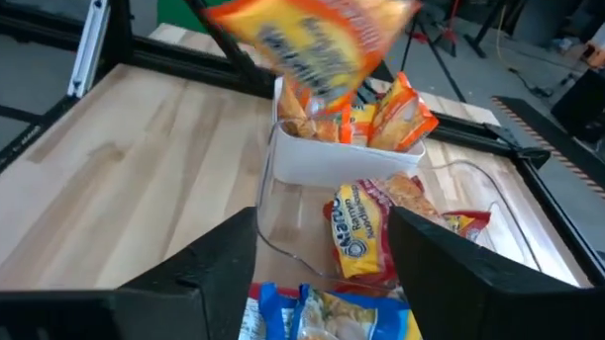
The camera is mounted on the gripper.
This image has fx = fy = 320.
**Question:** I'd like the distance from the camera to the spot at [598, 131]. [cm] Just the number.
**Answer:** 292

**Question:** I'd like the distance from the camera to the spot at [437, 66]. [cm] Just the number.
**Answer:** 345

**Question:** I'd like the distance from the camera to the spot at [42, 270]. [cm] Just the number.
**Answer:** 27

